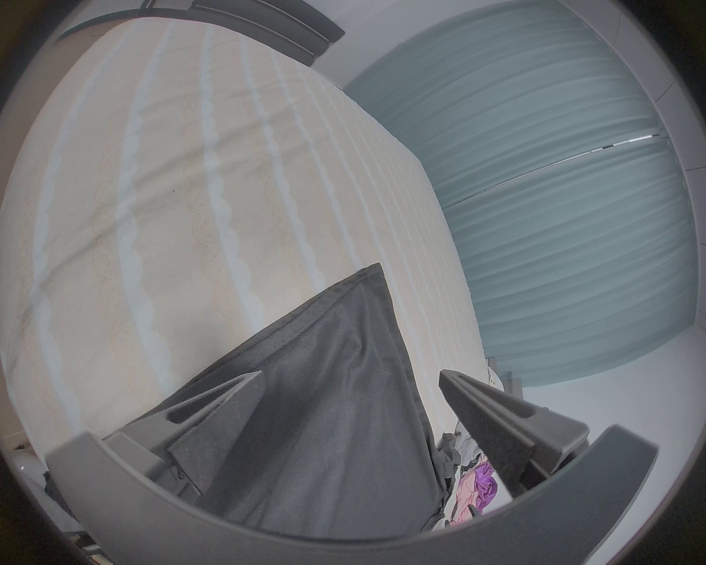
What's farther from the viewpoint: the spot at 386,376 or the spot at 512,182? the spot at 512,182
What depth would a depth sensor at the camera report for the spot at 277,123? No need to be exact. 205 millimetres
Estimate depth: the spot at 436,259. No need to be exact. 587 millimetres
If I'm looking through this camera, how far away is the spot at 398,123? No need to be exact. 1299 millimetres
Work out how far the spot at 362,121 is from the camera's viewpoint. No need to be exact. 473 millimetres
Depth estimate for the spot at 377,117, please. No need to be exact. 1374 millimetres
